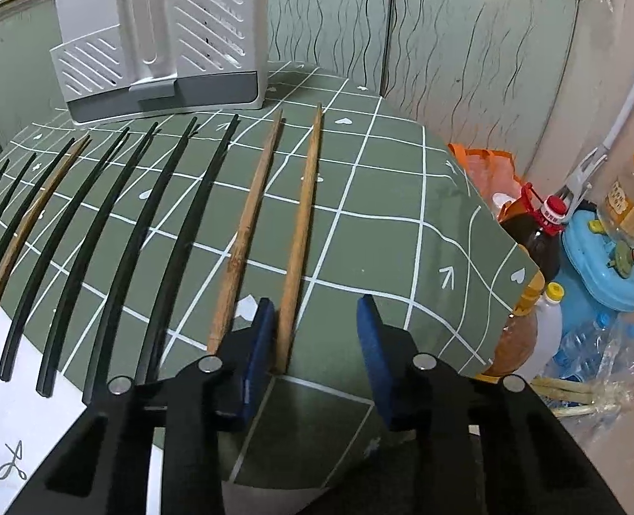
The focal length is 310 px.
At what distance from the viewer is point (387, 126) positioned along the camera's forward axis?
0.832 ft

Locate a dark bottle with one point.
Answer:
(535,239)

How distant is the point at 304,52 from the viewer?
0.599 m

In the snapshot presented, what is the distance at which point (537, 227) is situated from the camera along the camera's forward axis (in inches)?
16.68

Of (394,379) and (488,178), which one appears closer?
(394,379)

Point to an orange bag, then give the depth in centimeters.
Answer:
(485, 170), 58.3 centimeters

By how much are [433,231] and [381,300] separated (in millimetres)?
57

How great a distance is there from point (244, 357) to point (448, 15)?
705mm

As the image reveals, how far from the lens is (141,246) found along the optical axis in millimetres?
154

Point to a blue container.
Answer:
(609, 264)

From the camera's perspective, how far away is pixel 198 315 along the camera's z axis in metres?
0.131

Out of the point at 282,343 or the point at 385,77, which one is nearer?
the point at 282,343

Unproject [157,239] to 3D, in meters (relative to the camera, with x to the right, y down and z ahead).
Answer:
(-0.091, -0.009, 0.157)

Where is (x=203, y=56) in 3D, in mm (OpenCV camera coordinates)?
(-104, -181, 220)

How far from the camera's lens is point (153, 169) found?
199 millimetres

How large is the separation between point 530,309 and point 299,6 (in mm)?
727

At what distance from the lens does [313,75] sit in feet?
1.128

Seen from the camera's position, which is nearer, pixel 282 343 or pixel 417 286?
pixel 282 343

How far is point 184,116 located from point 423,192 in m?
0.234

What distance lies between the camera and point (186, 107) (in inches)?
10.24
